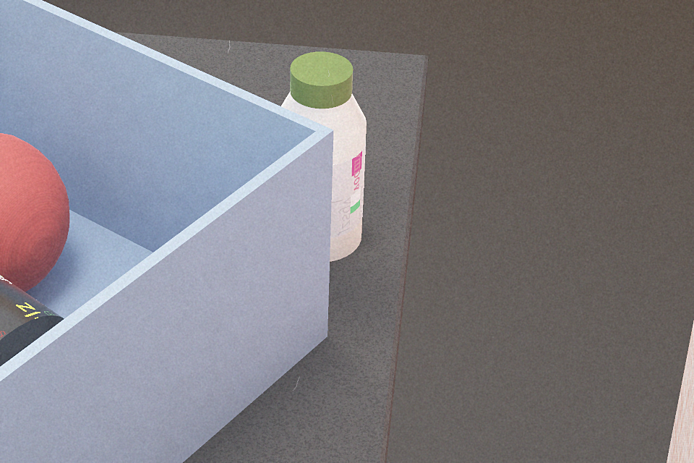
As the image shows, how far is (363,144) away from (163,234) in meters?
0.109

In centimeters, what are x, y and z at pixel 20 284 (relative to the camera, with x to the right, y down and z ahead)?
(-15.2, 2.5, 86.1)

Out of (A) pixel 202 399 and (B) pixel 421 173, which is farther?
(B) pixel 421 173

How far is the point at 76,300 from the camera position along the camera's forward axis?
892mm

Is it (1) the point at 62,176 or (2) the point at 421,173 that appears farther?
(2) the point at 421,173

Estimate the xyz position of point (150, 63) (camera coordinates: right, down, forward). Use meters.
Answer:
(-0.091, -0.078, 0.852)

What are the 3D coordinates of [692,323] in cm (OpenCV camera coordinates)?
(37.1, 9.9, 197.9)

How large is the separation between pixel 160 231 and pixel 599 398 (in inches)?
41.19

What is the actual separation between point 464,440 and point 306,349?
98.1 cm

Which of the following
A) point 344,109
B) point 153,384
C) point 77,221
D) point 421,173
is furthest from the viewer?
point 421,173

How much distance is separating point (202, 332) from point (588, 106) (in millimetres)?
1576

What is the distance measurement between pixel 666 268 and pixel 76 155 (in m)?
1.236

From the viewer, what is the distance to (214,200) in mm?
873

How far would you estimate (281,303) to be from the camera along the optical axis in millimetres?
830

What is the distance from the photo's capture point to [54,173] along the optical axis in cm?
86.9

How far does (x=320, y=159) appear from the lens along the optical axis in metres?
0.808

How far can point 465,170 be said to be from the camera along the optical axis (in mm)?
2188

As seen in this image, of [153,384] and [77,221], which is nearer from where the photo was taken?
[153,384]

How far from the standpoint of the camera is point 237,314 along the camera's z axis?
31.52 inches

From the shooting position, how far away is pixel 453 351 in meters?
1.933

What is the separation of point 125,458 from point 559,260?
1332mm

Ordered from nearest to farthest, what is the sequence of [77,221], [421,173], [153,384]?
1. [153,384]
2. [77,221]
3. [421,173]

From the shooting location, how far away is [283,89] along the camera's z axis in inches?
41.24
